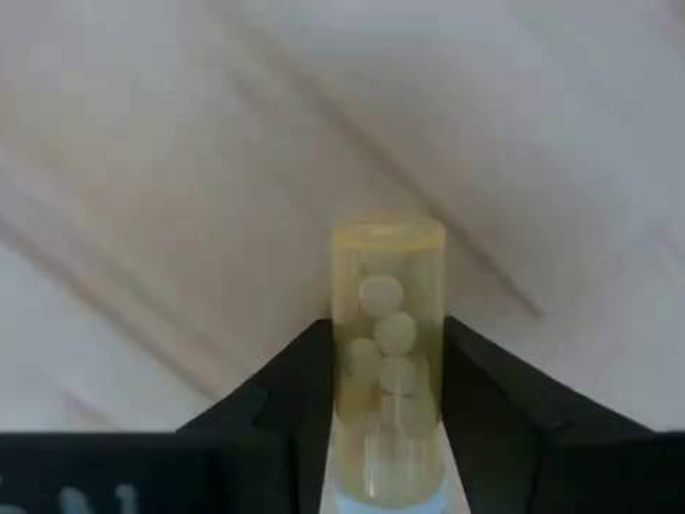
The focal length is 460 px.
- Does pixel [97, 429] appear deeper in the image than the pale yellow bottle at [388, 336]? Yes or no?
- Yes.
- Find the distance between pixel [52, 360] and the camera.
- 11.0 cm.
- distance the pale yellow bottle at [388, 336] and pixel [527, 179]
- 4.3 cm.
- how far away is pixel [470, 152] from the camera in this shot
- 9.3 cm.
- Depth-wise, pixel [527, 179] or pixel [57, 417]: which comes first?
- Pixel [527, 179].
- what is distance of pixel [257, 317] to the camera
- 10.6 cm.
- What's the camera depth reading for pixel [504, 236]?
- 9.8 cm.
